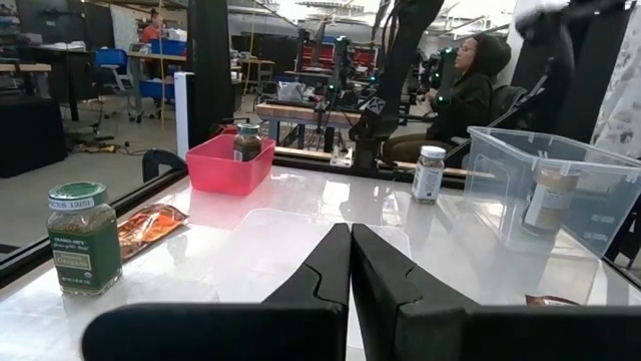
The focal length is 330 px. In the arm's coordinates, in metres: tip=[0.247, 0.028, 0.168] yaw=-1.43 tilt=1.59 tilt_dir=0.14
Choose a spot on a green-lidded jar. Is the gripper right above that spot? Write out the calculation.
Green-lidded jar: pixel (81, 224)
Where the gripper would land: below the picture
Gap right in the picture ≈ -0.228 m
Gap up in the picture ≈ 0.171 m
Picture right, in the arm's axes = (cos(yaw), sin(yaw)) = (cos(-1.43), sin(-1.43)) = (0.140, -0.990)
Picture up, in the arm's axes = (-sin(yaw), cos(yaw)) = (0.990, 0.140)
Move = gap right × picture right + gap up × picture up = -0.228 × (0.140, -0.990) + 0.171 × (0.990, 0.140) = (0.137, 0.250) m
Target = tip + move = (0.247, 0.028) + (0.137, 0.250) = (0.384, 0.278) m
Length of the move = √(0.137² + 0.250²) = 0.285 m
Lined up (within 0.02 m)? 0.285 ≥ 0.02, so no
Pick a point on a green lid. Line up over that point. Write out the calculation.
Green lid: pixel (76, 196)
Where the gripper would land: below the picture
Gap right in the picture ≈ -0.229 m
Gap up in the picture ≈ 0.173 m
Picture right, in the arm's axes = (cos(yaw), sin(yaw)) = (cos(-1.43), sin(-1.43)) = (0.140, -0.990)
Picture up, in the arm's axes = (-sin(yaw), cos(yaw)) = (0.990, 0.140)
Move = gap right × picture right + gap up × picture up = -0.229 × (0.140, -0.990) + 0.173 × (0.990, 0.140) = (0.139, 0.251) m
Target = tip + move = (0.247, 0.028) + (0.139, 0.251) = (0.386, 0.279) m
Length of the move = √(0.139² + 0.251²) = 0.287 m
Lined up already (within 0.02 m)? 0.287 ≥ 0.02, so no
